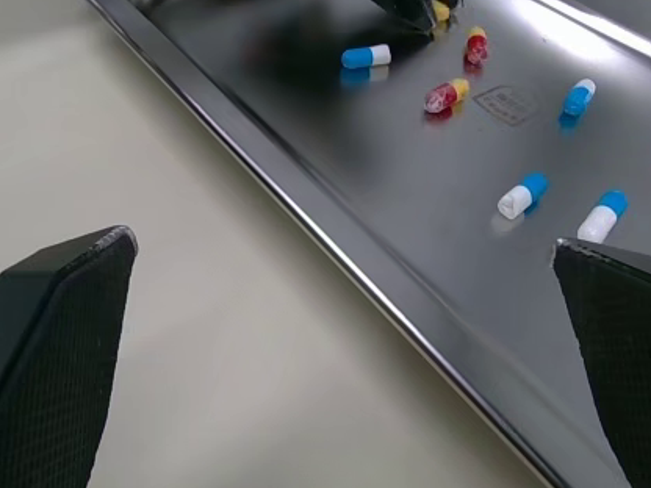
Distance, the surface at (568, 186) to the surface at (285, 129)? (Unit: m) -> The surface at (285, 129) lies at a distance from the surface at (568, 186) of about 0.094 m.
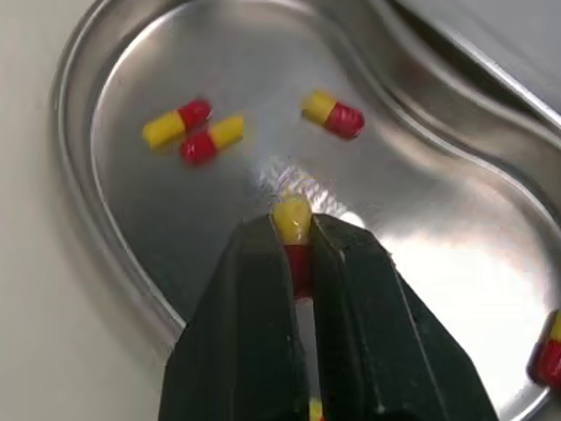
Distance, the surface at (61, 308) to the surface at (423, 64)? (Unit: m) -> The surface at (423, 64) lies at a distance from the surface at (61, 308) of about 0.126 m.
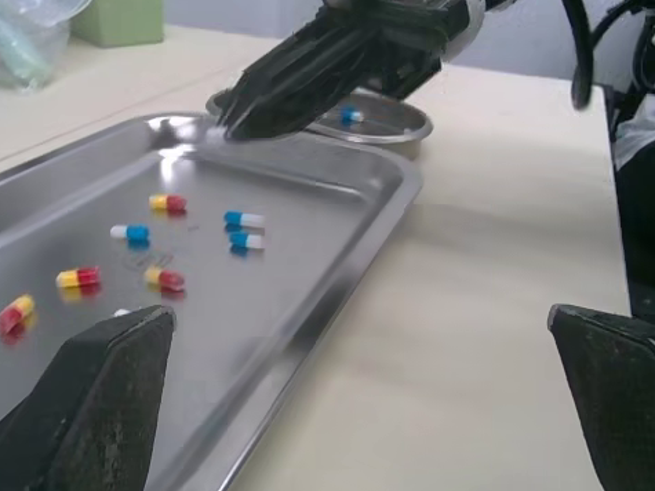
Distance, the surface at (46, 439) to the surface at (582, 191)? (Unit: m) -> The surface at (582, 191) lies at a distance from the surface at (46, 439) of about 0.392 m.
